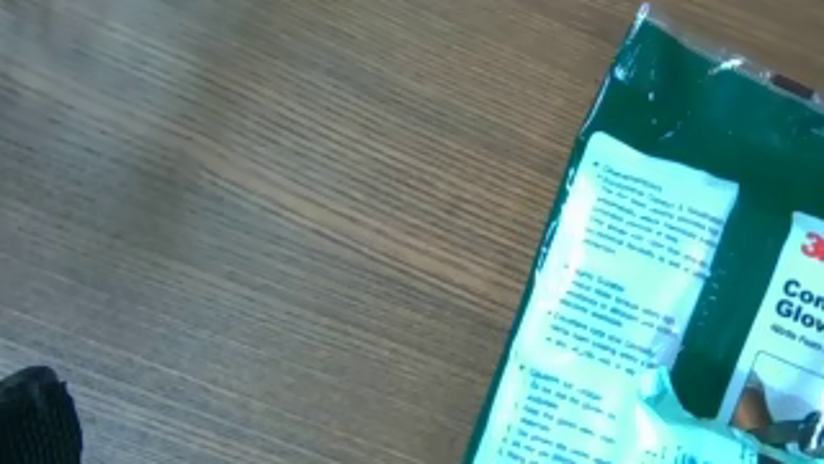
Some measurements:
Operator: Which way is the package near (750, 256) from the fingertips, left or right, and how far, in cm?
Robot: 7.6 cm to the right.
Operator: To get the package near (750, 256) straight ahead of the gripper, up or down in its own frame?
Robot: Down.
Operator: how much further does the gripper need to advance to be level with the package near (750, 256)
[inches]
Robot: About 6.0 in.
